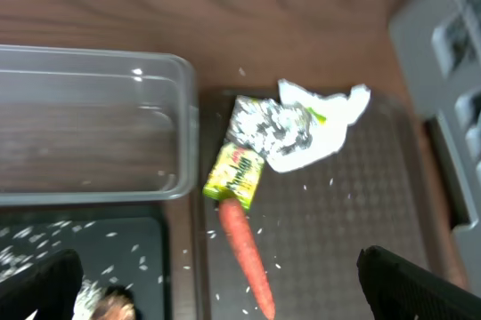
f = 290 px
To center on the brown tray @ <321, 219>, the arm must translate right.
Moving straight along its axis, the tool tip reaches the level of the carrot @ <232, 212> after 17.9cm.
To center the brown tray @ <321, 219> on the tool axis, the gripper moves 12.0cm to the right and 14.4cm down.
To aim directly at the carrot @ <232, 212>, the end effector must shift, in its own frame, down.
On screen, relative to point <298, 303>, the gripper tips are higher.
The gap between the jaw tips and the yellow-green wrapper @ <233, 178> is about 23.8cm.
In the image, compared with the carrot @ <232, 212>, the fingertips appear lower.
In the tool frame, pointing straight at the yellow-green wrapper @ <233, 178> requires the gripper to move down.
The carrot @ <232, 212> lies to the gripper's right.
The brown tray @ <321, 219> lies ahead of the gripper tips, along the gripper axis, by 21.0cm.
